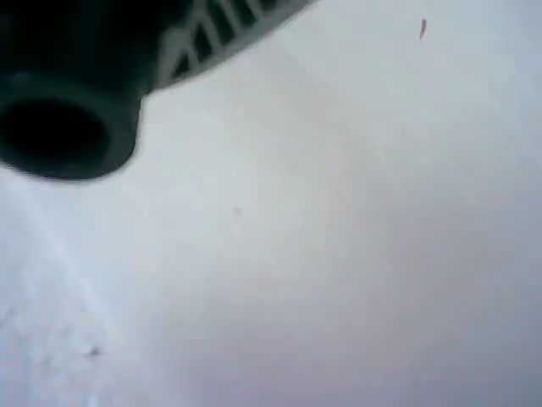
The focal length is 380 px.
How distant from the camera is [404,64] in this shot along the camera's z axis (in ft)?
0.599

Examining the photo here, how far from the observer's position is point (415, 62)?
18.2 cm

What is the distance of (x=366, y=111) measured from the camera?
0.628 feet

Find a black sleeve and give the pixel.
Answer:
[63,127]

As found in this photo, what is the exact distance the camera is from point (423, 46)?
0.179m

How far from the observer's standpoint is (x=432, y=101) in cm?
18.7

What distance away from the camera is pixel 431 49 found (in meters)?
0.179

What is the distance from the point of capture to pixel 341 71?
0.609ft
